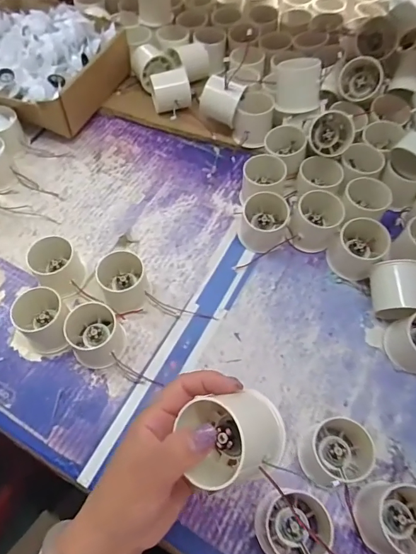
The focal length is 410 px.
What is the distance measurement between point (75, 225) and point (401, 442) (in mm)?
434

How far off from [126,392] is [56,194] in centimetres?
28.8

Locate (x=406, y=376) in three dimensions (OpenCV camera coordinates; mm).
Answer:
(203, 102, 424)

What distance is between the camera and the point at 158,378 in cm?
41.4

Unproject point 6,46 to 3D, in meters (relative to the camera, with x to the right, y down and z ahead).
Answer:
(-0.290, -0.332, 0.570)

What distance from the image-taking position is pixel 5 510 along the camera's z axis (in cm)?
91.1

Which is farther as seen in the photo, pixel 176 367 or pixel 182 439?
pixel 176 367

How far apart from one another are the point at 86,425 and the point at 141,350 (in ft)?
0.297

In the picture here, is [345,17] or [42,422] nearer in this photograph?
[42,422]

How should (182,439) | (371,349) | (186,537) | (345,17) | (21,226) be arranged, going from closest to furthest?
(182,439)
(186,537)
(371,349)
(21,226)
(345,17)

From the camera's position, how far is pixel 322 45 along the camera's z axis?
0.578m

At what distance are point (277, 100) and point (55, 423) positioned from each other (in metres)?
0.463

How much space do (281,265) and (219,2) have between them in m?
0.502

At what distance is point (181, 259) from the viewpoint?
0.488 metres

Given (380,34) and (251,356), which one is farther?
(380,34)

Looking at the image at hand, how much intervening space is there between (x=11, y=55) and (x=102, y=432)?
1.712 ft

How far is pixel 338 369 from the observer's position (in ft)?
1.393

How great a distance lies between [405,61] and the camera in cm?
53.1

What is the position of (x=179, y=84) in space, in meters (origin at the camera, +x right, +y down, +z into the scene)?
(-0.040, -0.267, 0.559)

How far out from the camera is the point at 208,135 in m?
0.558

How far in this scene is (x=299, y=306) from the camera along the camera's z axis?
0.459 meters

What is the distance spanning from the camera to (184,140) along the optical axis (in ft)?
1.917

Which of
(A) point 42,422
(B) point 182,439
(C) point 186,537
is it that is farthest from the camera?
(A) point 42,422
